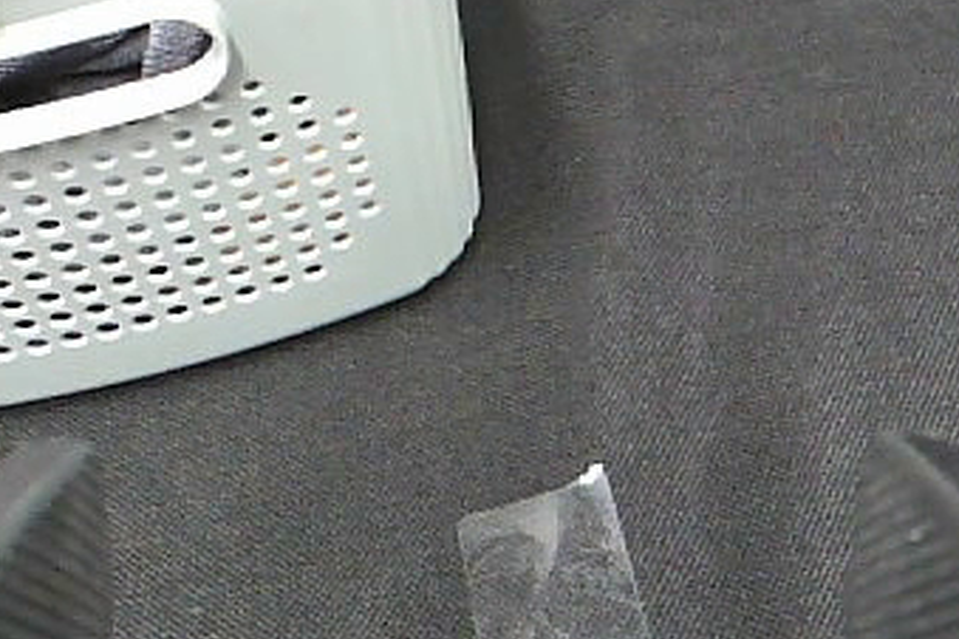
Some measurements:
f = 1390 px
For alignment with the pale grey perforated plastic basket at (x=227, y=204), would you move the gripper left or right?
Looks like left.
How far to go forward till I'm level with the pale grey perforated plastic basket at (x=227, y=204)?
Roughly 9.4 in ahead of the tips.
